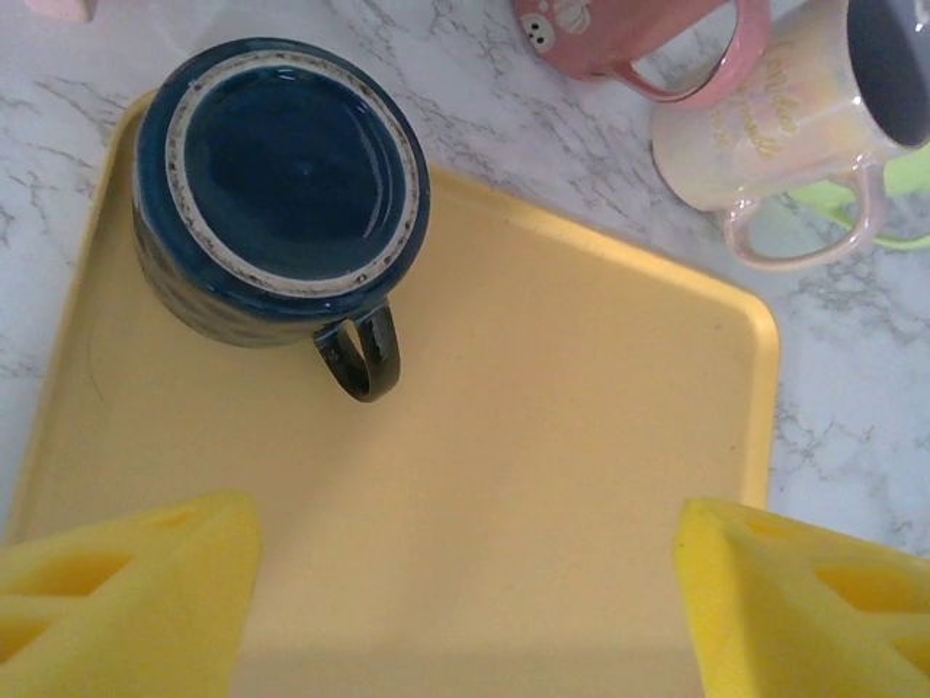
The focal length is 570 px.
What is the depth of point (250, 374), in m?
0.230
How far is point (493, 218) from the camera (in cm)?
28.7
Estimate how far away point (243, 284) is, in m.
0.150
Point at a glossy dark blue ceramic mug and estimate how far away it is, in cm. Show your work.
Pixel: (276, 167)
Edges: (134, 183), (423, 239)
Span in pixels = sqrt((423 - 134)**2 + (239 - 183)**2) = 294 px
Real span ~ 7.8 cm
Distance from the camera = focal length * real span / span in pixels = 570 * 7.8 / 294 = 15.1 cm
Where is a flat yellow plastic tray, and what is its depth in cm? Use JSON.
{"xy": [581, 436], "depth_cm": 30.5}
